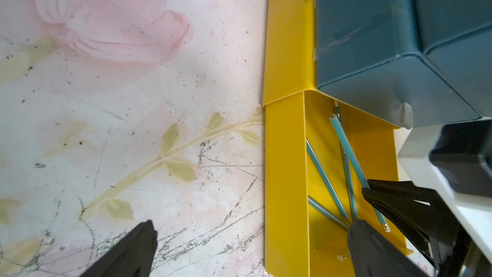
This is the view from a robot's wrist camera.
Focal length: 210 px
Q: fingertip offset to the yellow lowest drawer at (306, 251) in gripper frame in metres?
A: Move 0.044 m right, 0.079 m down and 0.041 m forward.
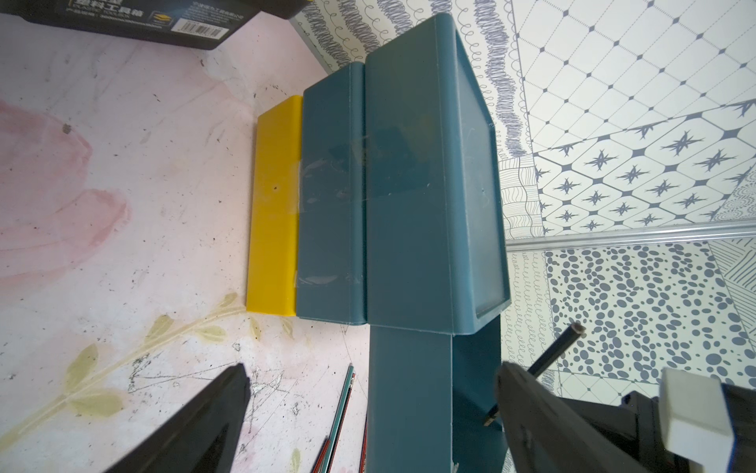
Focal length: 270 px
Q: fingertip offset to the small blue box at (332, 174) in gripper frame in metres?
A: Move 0.034 m left, 0.027 m up and 0.155 m forward.
